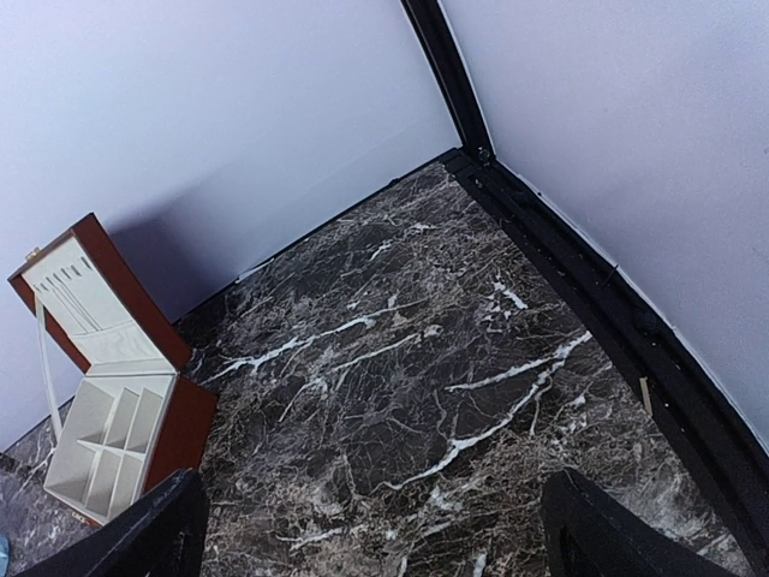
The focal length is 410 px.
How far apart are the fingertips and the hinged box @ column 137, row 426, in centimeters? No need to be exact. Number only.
41

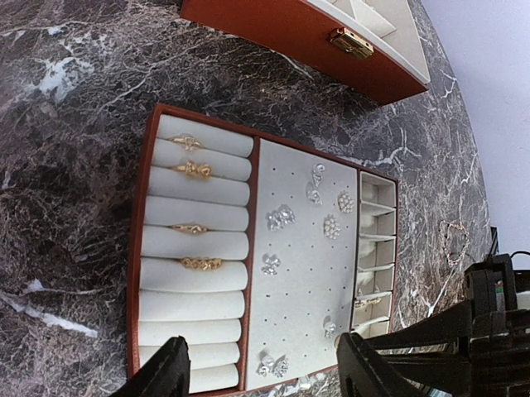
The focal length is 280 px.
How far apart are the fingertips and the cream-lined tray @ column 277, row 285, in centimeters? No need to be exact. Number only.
7

